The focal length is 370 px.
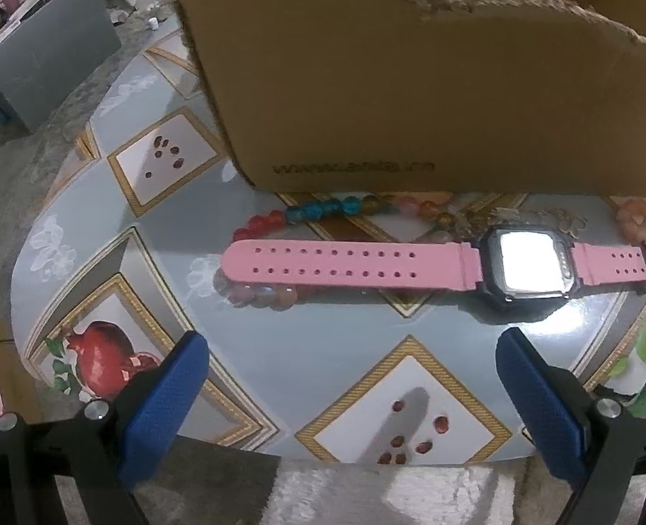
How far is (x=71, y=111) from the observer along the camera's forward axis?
105.6 centimetres

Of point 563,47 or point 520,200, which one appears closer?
point 563,47

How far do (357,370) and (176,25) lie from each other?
1.176 feet

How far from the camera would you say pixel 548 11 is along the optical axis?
7.8 centimetres

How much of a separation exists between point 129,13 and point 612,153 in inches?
80.08

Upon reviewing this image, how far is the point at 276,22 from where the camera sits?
9.7 cm

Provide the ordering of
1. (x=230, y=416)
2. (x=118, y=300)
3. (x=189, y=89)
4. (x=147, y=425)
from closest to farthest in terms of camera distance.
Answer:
(x=147, y=425)
(x=230, y=416)
(x=118, y=300)
(x=189, y=89)

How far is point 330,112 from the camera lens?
0.132m

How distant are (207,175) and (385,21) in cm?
13.7

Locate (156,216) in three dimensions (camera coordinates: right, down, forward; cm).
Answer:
(-9.4, -2.4, 19.0)

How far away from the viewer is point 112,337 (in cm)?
16.4

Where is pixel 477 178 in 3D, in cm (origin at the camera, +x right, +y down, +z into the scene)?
(7.6, -4.1, 16.5)

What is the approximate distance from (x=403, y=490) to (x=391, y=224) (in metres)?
0.123

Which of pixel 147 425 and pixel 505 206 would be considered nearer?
pixel 147 425

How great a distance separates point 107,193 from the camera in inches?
7.95

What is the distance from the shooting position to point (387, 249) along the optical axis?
0.503 ft

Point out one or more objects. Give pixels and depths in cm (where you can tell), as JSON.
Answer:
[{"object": "table", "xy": [113, 237], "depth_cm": 18.7}, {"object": "pink watch", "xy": [447, 266], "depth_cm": 14.9}, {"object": "multicoloured bead bracelet", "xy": [328, 210]}, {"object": "open cardboard box", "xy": [458, 94], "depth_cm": 11.8}]

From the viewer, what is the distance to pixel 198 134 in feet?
0.702
